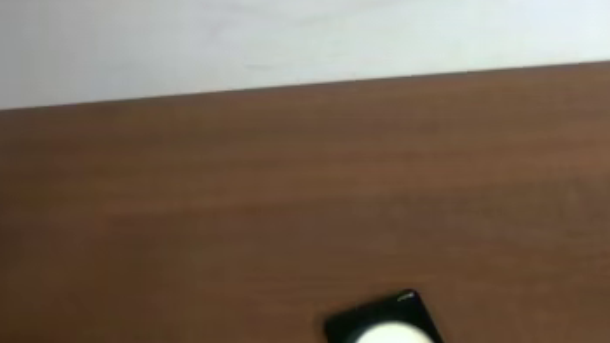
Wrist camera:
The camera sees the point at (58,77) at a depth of 21.9 inches.
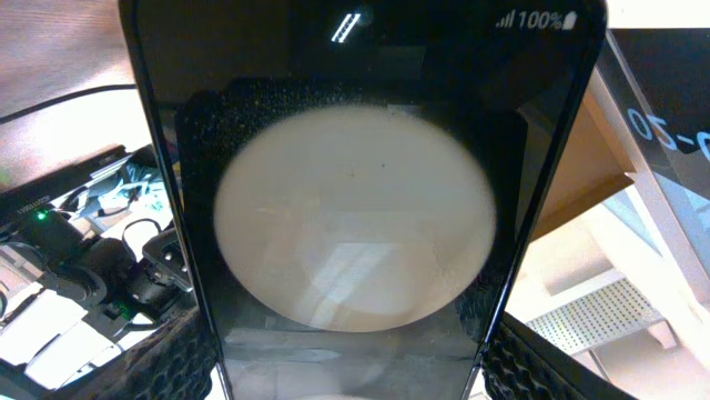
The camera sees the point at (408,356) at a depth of 3.7 inches.
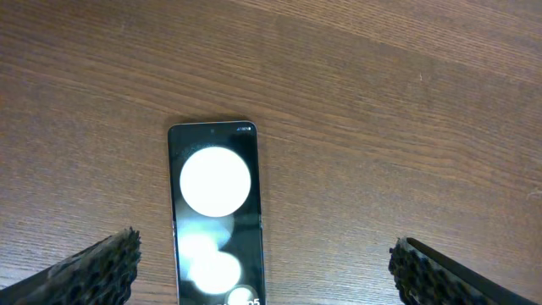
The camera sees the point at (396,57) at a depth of 9.9 inches.
